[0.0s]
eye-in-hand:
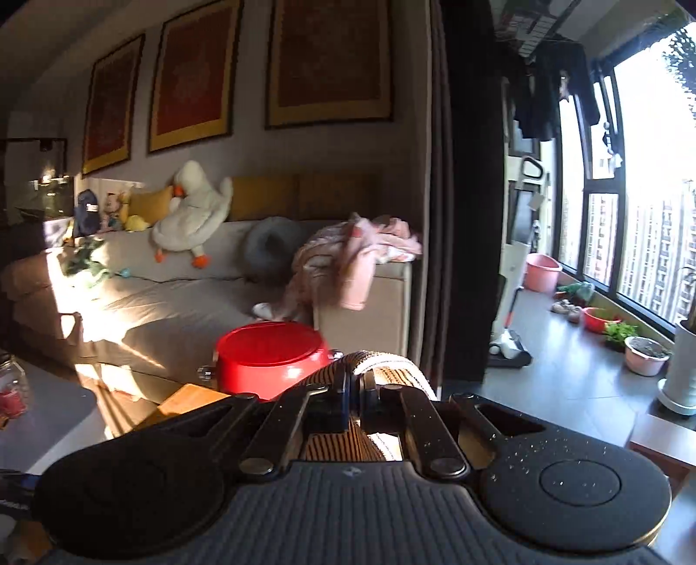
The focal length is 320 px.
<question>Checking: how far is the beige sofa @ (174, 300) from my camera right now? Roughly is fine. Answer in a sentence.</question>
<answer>The z-distance from the camera to the beige sofa @ (174, 300) is 1.2 m.</answer>
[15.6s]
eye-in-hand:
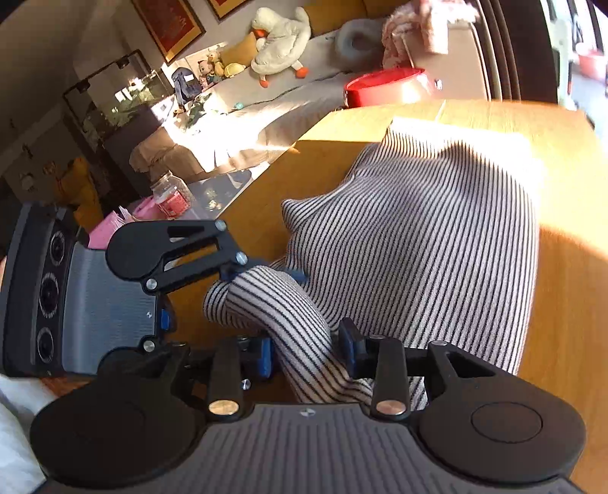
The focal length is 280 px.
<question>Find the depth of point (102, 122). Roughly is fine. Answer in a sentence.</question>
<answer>The distance from the camera to point (102, 122) is 2.0 m.</answer>
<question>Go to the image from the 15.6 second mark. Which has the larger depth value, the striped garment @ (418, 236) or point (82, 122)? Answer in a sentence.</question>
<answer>Given the striped garment @ (418, 236) and point (82, 122), the farther one from the lens is point (82, 122).</answer>
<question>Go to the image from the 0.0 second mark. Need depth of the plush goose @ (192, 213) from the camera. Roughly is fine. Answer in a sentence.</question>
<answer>The plush goose @ (192, 213) is at a depth of 1.5 m.</answer>
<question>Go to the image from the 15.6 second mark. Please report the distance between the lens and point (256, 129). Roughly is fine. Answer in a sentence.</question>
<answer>The camera is separated from point (256, 129) by 1.2 m.</answer>
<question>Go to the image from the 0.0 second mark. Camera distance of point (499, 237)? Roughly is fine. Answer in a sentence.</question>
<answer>The camera sees point (499, 237) at a depth of 1.2 m.</answer>
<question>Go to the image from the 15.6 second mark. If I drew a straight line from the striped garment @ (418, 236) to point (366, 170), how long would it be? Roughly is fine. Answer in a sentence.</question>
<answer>The striped garment @ (418, 236) and point (366, 170) are 0.1 m apart.</answer>
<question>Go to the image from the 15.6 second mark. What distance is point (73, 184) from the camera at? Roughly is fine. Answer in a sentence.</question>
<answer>The camera sees point (73, 184) at a depth of 1.9 m.</answer>
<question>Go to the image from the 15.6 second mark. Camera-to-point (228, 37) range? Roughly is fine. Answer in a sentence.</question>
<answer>Measured from the camera, point (228, 37) is 1.6 m away.</answer>
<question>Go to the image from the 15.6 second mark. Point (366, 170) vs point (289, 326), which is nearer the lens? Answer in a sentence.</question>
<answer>Between point (366, 170) and point (289, 326), the one more in the foreground is point (289, 326).</answer>
